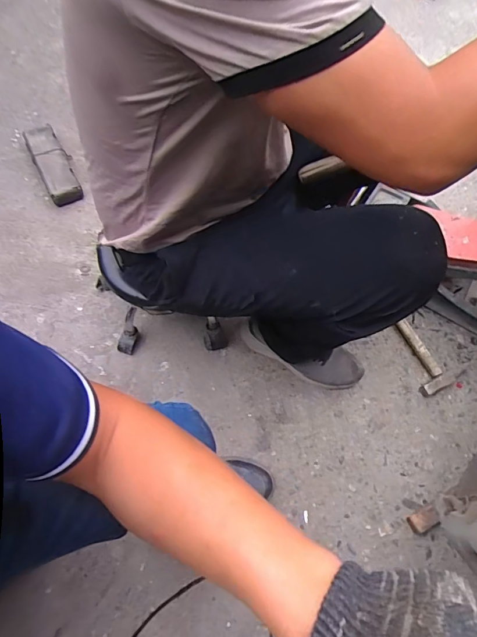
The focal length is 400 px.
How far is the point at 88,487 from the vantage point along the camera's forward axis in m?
0.33

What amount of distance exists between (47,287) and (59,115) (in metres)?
0.51

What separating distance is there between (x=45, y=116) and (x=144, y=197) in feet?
2.64

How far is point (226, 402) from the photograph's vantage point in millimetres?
930

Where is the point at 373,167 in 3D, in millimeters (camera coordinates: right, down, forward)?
(120, -134, 361)

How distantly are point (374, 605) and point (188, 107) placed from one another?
0.45 metres

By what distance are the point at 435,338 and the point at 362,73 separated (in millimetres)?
854

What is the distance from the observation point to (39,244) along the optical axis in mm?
1002

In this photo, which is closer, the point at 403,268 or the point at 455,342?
the point at 403,268

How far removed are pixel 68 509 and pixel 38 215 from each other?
2.796 feet

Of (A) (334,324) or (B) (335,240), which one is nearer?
(B) (335,240)

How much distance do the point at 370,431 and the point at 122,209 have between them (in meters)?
0.71

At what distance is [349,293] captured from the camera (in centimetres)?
52.1

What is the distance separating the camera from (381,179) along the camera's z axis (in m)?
0.37

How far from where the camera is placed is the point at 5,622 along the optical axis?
713mm

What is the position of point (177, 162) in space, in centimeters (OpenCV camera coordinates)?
(-7.7, -19.5, 50.3)

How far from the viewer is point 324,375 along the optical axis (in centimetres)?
92.2

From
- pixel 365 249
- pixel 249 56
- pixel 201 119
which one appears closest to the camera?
pixel 249 56

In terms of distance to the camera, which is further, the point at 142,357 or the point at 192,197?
the point at 142,357

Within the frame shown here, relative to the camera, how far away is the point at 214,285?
602mm

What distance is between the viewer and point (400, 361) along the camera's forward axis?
99.4cm

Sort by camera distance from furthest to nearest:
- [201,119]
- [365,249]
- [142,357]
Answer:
[142,357]
[365,249]
[201,119]

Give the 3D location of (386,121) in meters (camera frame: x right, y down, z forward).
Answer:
(0.121, -0.160, 0.329)
